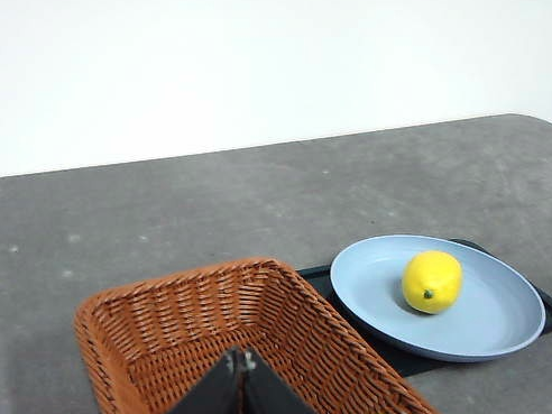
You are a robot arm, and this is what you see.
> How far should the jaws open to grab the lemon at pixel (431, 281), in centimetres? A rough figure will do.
5
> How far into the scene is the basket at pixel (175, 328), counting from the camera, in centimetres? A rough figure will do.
45
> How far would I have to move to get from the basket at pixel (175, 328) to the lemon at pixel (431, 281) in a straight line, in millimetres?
243
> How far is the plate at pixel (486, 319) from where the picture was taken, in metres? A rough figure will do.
0.51
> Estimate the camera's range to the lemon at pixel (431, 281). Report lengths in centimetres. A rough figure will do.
48
